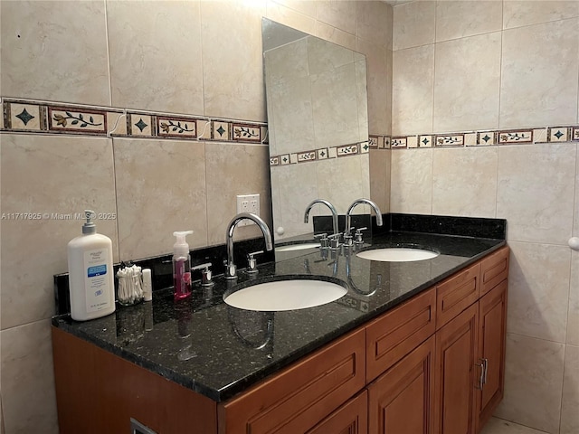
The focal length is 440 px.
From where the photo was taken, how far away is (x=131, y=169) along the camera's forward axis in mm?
1265

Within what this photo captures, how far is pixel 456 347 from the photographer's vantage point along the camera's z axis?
1.72 meters

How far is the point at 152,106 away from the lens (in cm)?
131

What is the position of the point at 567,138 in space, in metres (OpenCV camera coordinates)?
(1.26, -0.35, 2.00)

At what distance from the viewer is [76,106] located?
1.13 meters

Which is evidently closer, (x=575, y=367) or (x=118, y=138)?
(x=118, y=138)

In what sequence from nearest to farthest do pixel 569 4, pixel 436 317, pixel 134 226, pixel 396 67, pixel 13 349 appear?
pixel 13 349 < pixel 134 226 < pixel 436 317 < pixel 569 4 < pixel 396 67

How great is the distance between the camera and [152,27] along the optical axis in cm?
129

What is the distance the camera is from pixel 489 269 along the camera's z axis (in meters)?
1.97

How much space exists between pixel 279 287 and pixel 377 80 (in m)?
1.41

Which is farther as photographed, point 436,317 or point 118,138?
point 436,317

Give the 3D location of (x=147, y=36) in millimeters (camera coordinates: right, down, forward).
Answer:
(-412, -521, 1278)

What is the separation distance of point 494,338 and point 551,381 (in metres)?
0.38

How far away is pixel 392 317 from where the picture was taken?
1.25 metres

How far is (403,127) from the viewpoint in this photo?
249 cm

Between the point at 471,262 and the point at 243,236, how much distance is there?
0.93 m

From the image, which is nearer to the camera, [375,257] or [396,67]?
[375,257]

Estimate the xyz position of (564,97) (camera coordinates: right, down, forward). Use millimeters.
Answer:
(1241, -540, 1994)

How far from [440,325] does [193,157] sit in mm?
1030

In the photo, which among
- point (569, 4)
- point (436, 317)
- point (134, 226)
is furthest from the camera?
point (569, 4)

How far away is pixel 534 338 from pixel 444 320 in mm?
910

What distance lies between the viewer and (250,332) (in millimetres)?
1012

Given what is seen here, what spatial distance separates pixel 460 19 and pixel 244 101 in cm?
135
